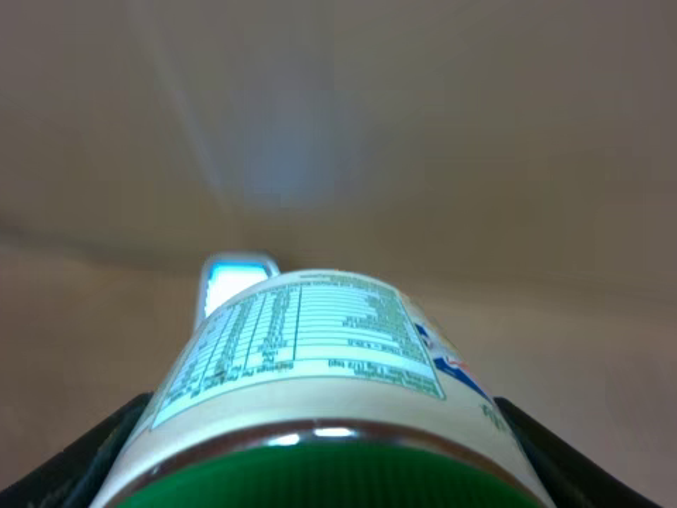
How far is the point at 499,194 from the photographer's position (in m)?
0.41

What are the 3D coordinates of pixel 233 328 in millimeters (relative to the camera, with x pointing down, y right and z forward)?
(14, -20, 86)

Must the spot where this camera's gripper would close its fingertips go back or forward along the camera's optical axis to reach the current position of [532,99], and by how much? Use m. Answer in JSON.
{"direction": "forward", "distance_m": 0.238}

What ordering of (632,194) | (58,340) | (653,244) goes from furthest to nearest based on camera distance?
(58,340) → (653,244) → (632,194)

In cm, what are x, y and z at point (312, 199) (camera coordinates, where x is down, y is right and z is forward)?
(-5.6, -2.7, 47.1)

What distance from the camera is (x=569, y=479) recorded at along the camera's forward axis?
0.06m

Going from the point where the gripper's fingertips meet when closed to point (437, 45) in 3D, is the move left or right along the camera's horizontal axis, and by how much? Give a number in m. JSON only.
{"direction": "right", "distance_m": 0.070}

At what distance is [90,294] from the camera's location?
0.61 metres

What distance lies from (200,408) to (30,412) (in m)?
0.59

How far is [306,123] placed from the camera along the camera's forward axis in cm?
39.0

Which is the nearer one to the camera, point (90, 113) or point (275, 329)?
point (275, 329)

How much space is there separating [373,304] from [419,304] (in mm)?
467

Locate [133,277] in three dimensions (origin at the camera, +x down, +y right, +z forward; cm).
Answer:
(3.2, -27.9, 61.6)

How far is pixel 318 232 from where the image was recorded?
20.23 inches

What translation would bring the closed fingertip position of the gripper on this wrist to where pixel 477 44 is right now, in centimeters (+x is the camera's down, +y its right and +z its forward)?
(-17.5, 9.5, 21.2)

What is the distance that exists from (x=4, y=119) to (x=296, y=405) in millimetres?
550

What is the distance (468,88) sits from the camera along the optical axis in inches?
13.19

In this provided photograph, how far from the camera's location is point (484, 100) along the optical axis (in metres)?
0.34

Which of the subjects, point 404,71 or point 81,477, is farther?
point 404,71

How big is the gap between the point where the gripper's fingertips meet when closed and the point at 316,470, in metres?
0.04

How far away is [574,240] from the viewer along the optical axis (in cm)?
44.5

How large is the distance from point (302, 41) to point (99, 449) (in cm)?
31.9

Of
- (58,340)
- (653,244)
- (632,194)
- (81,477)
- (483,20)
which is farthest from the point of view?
(58,340)

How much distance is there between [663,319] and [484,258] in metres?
0.21

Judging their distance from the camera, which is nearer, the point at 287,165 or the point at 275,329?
the point at 275,329

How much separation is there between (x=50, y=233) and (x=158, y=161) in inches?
11.70

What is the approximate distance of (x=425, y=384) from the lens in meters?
0.07
